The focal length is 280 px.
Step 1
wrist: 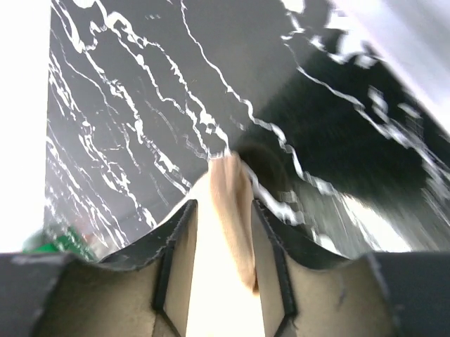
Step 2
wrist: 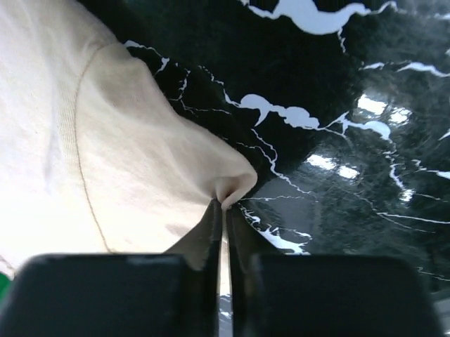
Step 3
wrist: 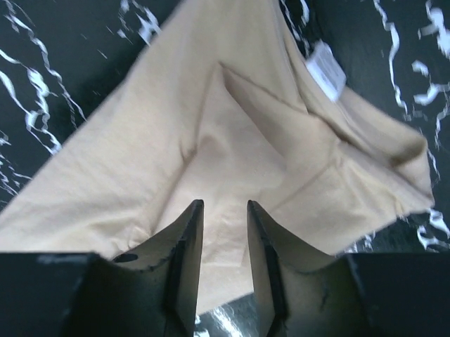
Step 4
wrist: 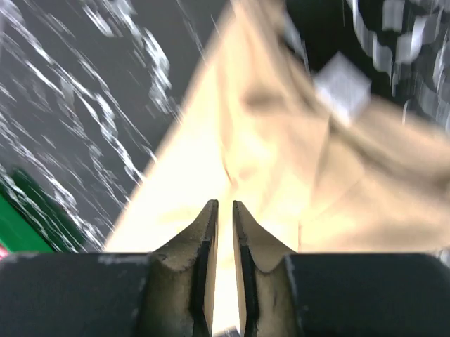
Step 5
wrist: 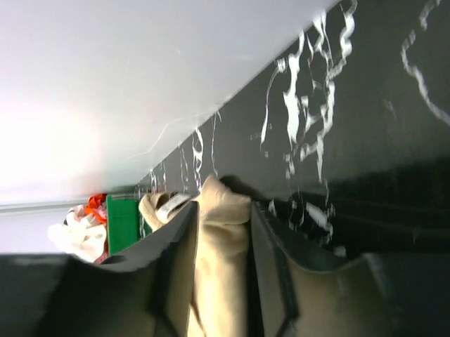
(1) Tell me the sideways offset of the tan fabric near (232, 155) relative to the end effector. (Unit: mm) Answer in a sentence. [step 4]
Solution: The left/right displacement of the tan fabric near (232, 155) relative to the tool tip is 6 mm to the right.
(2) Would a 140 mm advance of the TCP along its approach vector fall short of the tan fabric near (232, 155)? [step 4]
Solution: Nope.
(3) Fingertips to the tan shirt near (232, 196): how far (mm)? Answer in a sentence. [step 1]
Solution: The gap between the jaw tips and the tan shirt near (232, 196) is about 19 mm.
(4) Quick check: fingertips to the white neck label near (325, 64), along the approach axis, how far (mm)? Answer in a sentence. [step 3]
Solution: Depth-wise, along the approach, the white neck label near (325, 64) lies in front of the fingers by 89 mm.
